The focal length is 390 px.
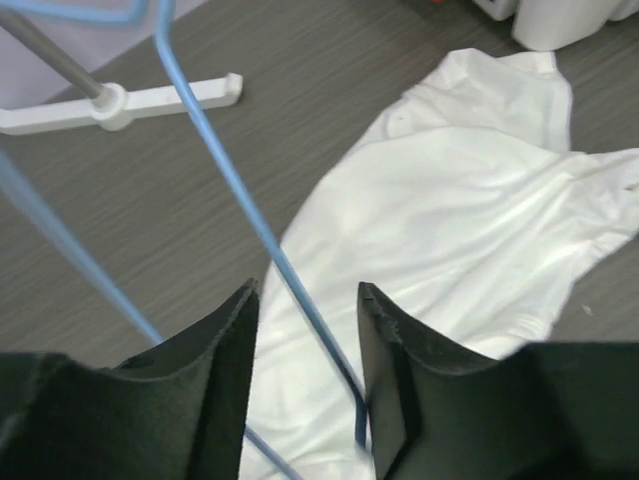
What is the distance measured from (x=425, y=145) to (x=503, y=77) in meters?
0.124

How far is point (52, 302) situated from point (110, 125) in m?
0.235

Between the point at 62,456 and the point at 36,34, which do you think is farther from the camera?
the point at 36,34

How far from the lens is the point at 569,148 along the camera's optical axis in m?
0.394

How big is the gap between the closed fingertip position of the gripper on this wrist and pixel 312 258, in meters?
0.237

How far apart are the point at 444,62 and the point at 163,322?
0.422 metres

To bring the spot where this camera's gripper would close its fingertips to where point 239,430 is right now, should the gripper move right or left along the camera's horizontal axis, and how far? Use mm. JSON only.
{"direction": "left", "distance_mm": 20}

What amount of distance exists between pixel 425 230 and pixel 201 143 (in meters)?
0.298

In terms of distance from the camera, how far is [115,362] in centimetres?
42.2

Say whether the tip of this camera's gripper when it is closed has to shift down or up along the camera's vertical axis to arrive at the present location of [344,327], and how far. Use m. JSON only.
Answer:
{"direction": "down", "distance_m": 0.061}

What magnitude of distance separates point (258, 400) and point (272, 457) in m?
0.048

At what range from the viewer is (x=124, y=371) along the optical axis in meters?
0.070

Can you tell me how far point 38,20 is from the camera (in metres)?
0.489

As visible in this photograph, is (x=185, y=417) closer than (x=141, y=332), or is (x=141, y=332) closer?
(x=185, y=417)

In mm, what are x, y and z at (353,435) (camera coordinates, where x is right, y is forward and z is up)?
(29, 337, -167)

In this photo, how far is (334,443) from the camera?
335 millimetres

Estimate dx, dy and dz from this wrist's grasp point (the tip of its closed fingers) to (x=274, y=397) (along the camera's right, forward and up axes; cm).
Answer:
(-3.8, 20.2, -12.1)

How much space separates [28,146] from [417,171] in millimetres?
539

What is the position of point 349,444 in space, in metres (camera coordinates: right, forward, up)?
(0.025, 0.333, -0.173)

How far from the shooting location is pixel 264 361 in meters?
0.353

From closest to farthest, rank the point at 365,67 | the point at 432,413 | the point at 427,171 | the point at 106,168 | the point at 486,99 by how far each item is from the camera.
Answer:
1. the point at 432,413
2. the point at 427,171
3. the point at 486,99
4. the point at 365,67
5. the point at 106,168

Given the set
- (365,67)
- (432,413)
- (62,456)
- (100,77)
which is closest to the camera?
(62,456)

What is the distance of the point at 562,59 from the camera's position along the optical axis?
16.77 inches

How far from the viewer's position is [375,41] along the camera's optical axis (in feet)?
1.589

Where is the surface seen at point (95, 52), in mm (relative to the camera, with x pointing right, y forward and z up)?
(-321, 553, 270)

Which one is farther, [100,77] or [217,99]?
[100,77]

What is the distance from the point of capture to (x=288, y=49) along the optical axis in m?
0.509
